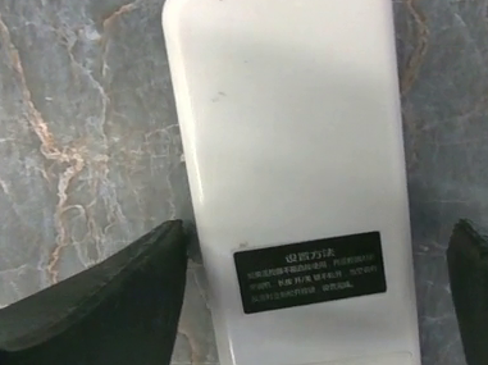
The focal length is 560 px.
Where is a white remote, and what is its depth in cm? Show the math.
Location: (278, 33)
Edge pixels: (198, 229), (408, 205)
Size in pixels = √((408 - 198)² + (229 - 205)²) = 211 px
Physical size ≈ 5.2 cm
Distance = focal length × physical size / size in pixels = 560 × 5.2 / 211 = 13.8 cm
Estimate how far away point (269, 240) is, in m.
0.137
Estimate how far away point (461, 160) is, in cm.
15.5
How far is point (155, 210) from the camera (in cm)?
15.2
